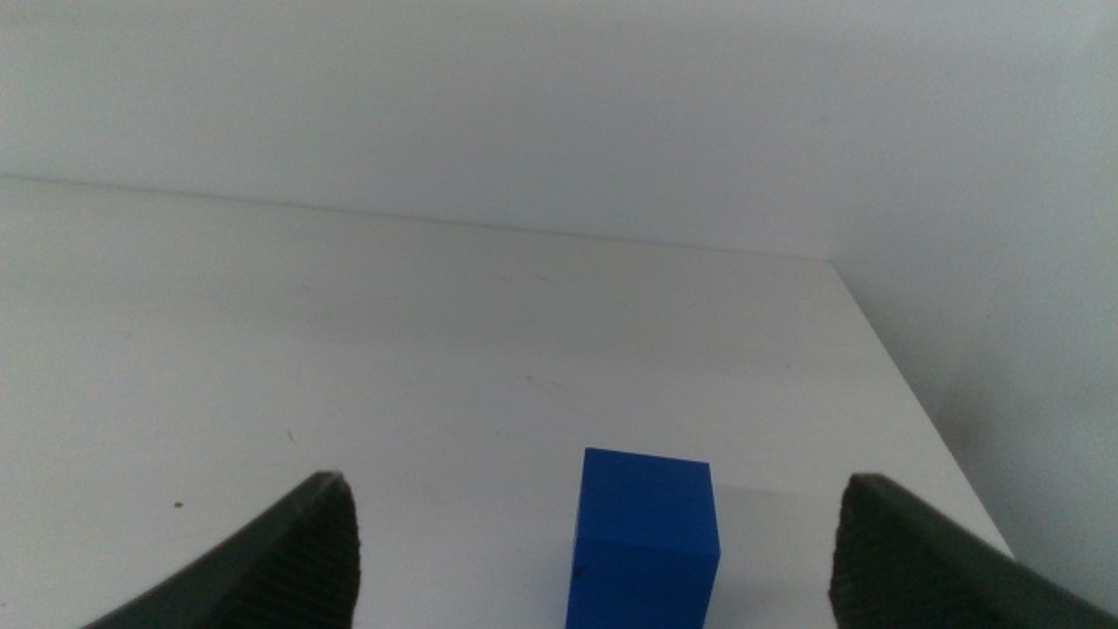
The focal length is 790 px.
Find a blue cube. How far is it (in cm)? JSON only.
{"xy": [647, 535], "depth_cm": 26.5}
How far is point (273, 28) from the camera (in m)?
0.592
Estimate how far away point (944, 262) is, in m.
0.650
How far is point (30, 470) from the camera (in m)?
0.344
